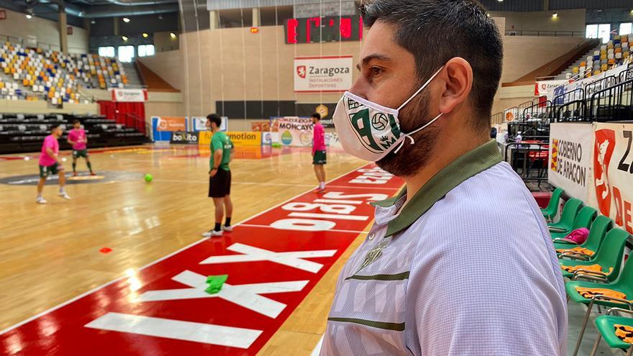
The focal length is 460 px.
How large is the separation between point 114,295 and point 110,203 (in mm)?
5621

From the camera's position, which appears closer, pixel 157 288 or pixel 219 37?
pixel 157 288

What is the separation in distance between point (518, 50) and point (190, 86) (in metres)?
22.7

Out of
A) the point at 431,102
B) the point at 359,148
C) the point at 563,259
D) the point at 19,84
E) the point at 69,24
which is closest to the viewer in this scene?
the point at 431,102

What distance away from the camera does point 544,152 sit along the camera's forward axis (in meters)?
11.0

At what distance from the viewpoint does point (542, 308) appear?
665mm

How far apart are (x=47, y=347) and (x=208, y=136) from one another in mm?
26798

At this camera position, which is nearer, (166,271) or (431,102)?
(431,102)

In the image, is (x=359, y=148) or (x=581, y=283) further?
(x=581, y=283)

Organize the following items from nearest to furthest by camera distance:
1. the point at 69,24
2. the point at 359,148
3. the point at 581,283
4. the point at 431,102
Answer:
the point at 431,102
the point at 359,148
the point at 581,283
the point at 69,24

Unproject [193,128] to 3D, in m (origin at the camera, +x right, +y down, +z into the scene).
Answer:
(-8.25, -3.32, 30.95)

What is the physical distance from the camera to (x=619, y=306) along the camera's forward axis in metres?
3.14

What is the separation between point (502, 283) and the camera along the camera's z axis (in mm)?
659

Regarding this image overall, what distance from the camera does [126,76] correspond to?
3700 centimetres

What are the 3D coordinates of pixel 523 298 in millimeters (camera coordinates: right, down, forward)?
(292, 170, 654)

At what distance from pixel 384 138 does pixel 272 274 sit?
4463 millimetres

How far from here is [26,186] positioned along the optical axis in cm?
1208

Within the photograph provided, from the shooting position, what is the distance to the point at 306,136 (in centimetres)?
2780

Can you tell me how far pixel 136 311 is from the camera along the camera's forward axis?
4.27 metres

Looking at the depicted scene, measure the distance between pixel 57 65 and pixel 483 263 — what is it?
1491 inches

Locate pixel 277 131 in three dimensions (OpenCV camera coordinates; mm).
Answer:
(-2444, -2915, 28844)

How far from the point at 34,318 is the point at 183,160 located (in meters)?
15.4

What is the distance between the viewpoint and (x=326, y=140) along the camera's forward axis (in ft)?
87.2
